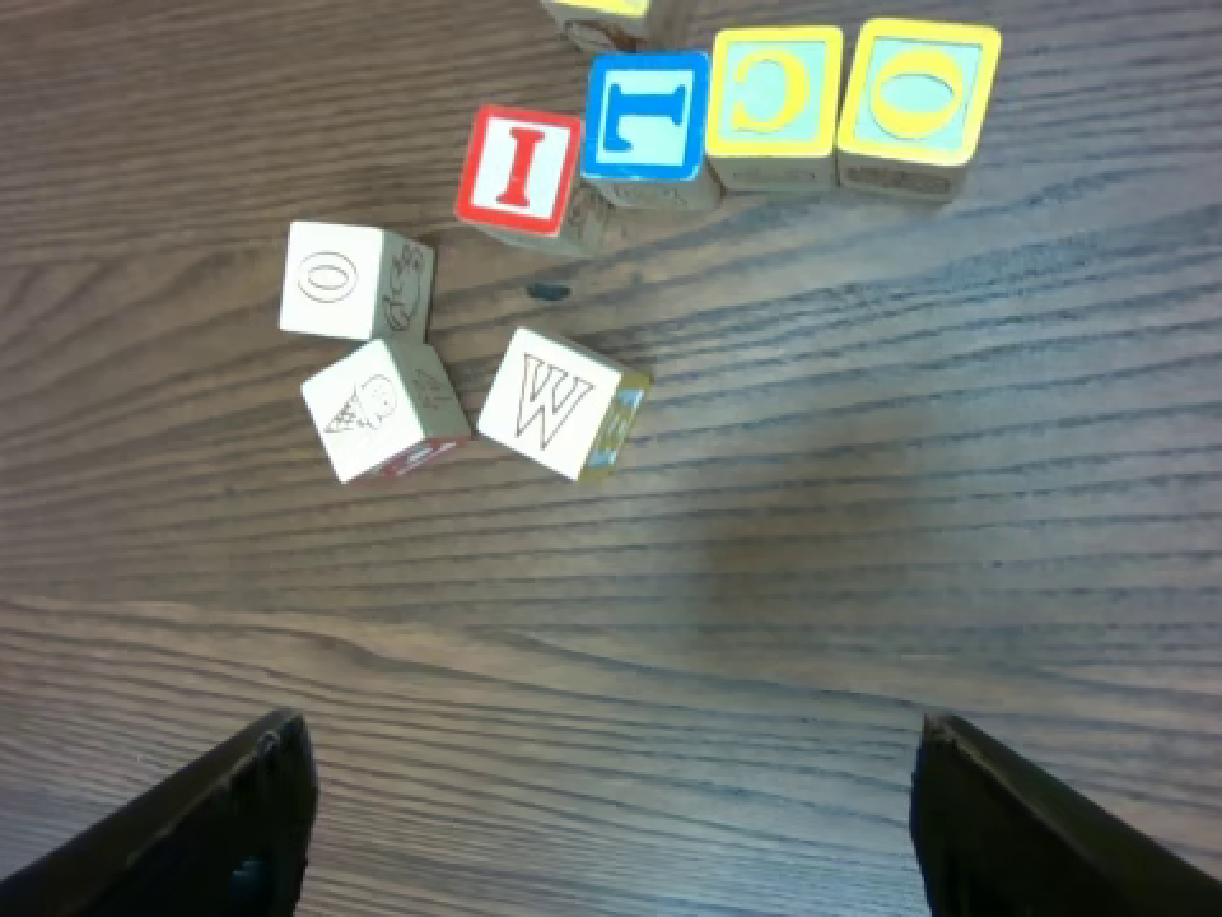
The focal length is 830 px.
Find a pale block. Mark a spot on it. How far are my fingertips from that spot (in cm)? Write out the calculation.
Where the fingertips would meet: pixel (607, 758), depth: about 9.5 cm
Pale block: pixel (357, 276), depth: about 22.2 cm
Forward = object depth - fingertip depth = 22.2 - 9.5 = 12.7 cm
Right of the fingertips: about -6.7 cm
Down from the fingertips: about -8.3 cm
Total distance = sqrt(forward^2 + right^2 + down^2) = sqrt(12.7^2 + (-6.7)^2 + (-8.3)^2) = 16.6 cm
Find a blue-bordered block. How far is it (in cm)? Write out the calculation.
Position in the image: (647, 169)
Opposite edges: (585, 135), (704, 129)
Apparent size = sqrt((704 - 585)^2 + (135 - 129)^2) = 119 px
Actual size: about 2.9 cm
Distance = focal length * actual size / apparent size = 830 * 2.9 / 119 = 20.2 cm
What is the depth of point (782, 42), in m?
0.19
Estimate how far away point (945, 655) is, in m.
0.21
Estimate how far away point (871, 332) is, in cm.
21.2
